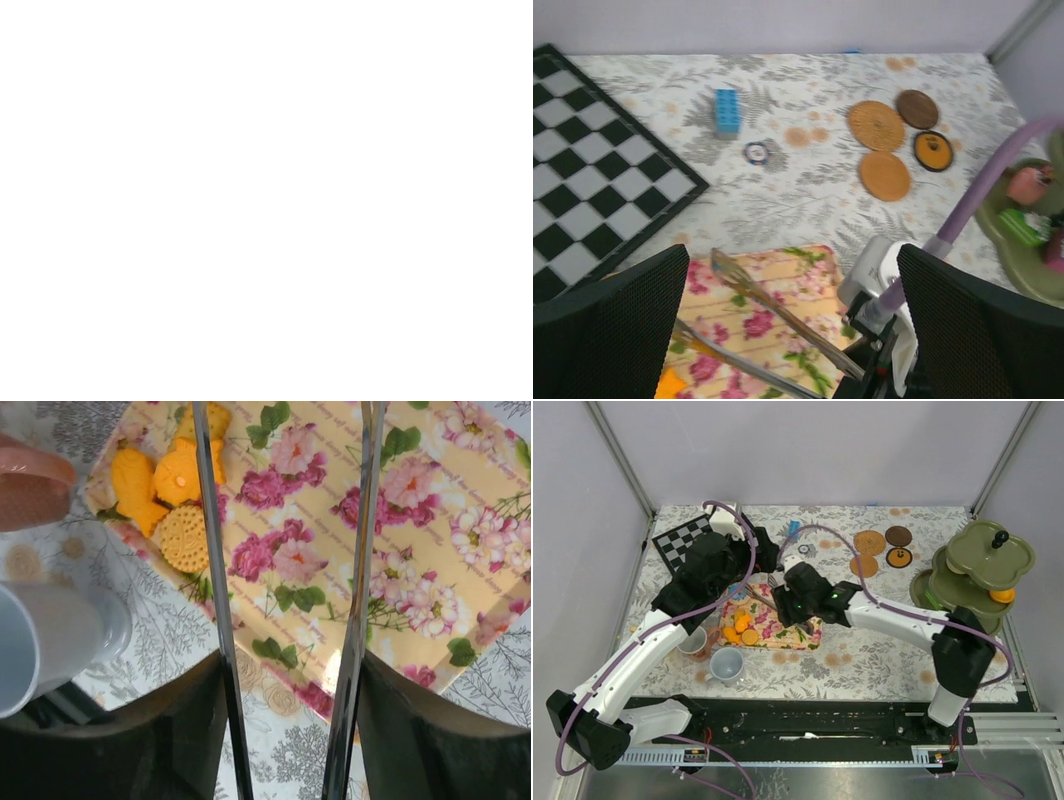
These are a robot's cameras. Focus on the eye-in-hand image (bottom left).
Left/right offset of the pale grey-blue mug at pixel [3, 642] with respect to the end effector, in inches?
left 7.9 inches
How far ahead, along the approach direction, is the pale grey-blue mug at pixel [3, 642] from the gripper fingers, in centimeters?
5.6 centimeters
